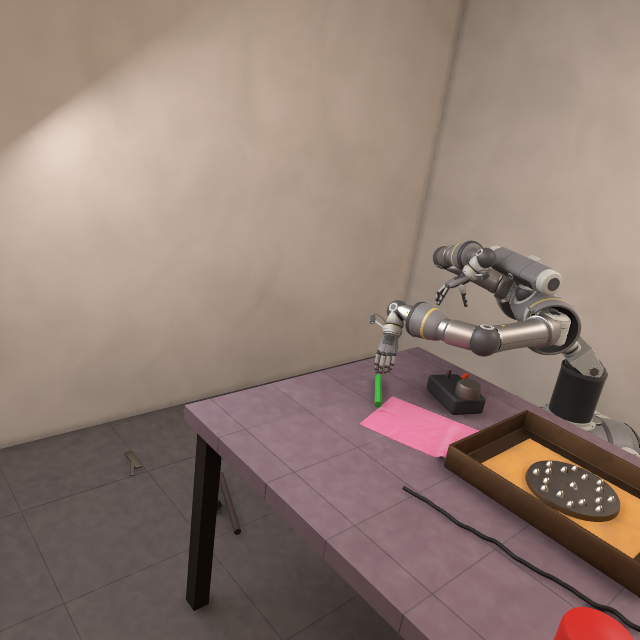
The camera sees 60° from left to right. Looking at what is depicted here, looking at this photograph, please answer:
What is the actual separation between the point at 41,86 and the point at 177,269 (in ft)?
3.109

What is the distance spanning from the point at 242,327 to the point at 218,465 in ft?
4.892

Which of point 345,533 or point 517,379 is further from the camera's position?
point 517,379

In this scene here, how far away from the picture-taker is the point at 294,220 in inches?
119.99

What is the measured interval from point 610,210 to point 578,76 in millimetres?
711

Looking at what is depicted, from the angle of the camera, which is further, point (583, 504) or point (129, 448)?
point (129, 448)

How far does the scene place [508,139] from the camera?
3.197m

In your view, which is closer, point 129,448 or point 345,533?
point 345,533

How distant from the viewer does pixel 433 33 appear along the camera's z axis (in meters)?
3.225

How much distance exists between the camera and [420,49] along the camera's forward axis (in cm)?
320.3

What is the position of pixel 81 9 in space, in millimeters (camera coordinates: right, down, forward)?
(-877, -1142, 2050)

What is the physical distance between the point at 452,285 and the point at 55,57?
1.678 meters

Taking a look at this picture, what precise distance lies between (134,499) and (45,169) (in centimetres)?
135.0

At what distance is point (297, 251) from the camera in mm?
3141

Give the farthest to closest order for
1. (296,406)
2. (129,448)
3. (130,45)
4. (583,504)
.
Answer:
(129,448) > (130,45) > (296,406) > (583,504)

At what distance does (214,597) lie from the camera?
73.45 inches

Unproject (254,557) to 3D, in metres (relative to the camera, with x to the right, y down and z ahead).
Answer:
(-0.241, 0.875, 2.053)

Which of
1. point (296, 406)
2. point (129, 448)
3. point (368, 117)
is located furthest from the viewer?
point (368, 117)

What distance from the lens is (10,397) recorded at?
238.5 cm

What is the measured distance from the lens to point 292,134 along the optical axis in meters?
2.842

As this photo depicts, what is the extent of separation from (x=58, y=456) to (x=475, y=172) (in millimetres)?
2738

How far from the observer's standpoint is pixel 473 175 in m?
3.399

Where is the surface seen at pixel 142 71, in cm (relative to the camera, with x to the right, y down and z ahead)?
(-72.1, -101.0, 226.4)
